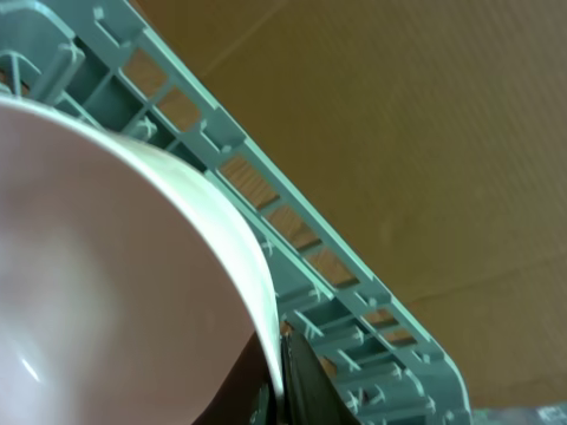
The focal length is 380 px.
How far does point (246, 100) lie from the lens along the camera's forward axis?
427 mm

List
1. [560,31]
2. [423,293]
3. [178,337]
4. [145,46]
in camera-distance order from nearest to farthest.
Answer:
[178,337], [145,46], [560,31], [423,293]

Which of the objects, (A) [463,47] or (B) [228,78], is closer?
(A) [463,47]

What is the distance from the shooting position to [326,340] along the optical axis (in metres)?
0.354

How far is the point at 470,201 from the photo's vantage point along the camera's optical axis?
1.333ft

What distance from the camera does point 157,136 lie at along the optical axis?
0.891 feet

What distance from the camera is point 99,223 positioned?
4.57 inches

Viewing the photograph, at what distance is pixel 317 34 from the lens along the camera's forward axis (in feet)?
1.217

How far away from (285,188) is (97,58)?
154mm

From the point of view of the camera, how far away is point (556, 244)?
1.313 feet

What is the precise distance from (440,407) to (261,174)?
0.285 meters

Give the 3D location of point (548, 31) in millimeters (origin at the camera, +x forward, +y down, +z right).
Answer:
(315, -149, 218)

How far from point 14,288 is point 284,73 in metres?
0.338

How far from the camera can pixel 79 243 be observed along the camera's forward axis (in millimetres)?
120

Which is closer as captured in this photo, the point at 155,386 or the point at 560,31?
the point at 155,386

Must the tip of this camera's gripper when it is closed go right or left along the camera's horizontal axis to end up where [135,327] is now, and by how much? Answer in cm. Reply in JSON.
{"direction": "left", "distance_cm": 4.8}

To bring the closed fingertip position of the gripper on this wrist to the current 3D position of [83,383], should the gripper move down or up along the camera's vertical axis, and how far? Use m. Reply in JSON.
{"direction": "down", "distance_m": 0.023}

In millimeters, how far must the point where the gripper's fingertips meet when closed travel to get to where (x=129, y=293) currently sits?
59

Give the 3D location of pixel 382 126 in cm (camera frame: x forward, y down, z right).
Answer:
(39.7, -8.8, 10.2)

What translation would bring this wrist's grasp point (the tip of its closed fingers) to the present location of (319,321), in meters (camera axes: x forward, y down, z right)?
(0.258, 0.066, 0.035)

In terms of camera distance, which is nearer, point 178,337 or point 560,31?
point 178,337

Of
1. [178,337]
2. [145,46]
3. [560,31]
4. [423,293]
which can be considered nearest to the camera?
[178,337]

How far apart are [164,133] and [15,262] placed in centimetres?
17.0

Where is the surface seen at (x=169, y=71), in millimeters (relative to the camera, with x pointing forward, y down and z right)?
(246, -92, -74)

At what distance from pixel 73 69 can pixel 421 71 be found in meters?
0.291

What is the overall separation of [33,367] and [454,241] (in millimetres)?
415

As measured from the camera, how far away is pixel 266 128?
43.5cm
